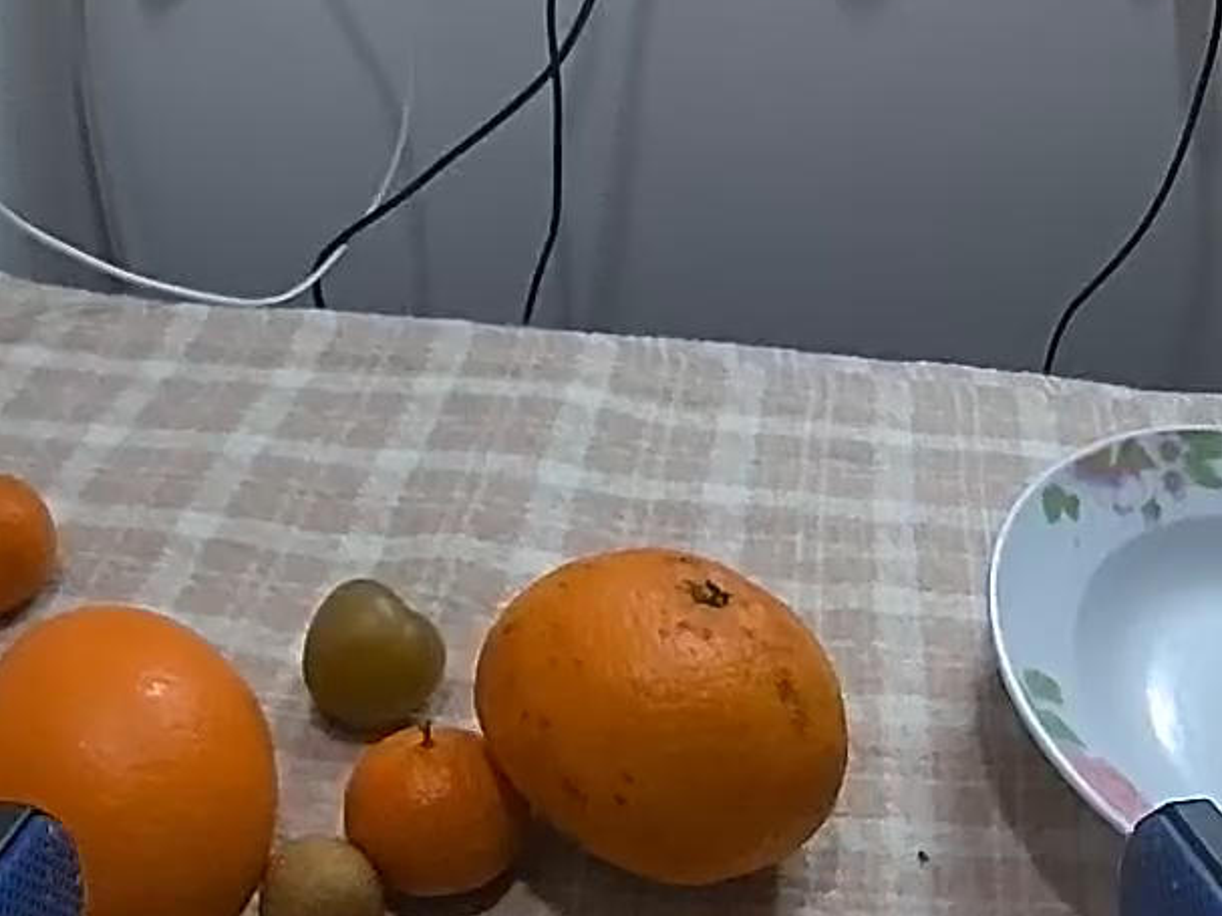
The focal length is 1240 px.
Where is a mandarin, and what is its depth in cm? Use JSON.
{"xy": [435, 812], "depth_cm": 23.2}
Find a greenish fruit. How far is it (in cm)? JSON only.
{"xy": [375, 655], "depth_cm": 27.1}
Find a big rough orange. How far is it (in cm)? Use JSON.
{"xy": [663, 713], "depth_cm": 21.2}
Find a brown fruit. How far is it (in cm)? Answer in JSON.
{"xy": [327, 904], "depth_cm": 21.8}
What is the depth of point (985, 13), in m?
0.482
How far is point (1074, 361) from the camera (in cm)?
57.3
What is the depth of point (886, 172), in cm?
53.0
